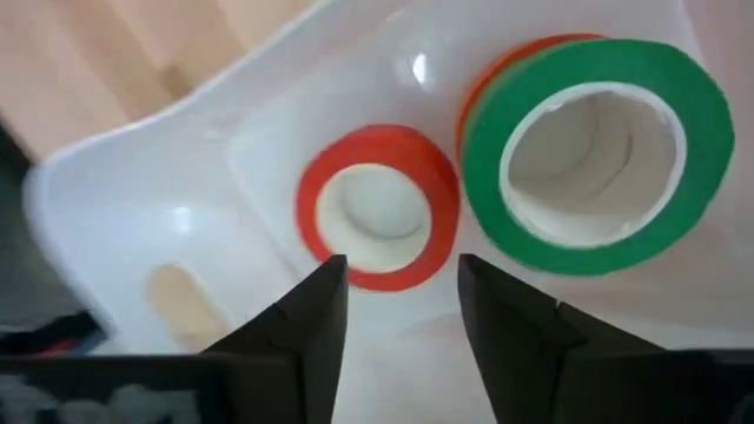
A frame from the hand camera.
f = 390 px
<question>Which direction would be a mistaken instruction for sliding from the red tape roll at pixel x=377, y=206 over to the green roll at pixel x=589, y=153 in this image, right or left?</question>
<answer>left</answer>
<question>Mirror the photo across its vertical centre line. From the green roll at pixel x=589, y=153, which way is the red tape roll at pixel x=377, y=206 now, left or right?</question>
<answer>right</answer>
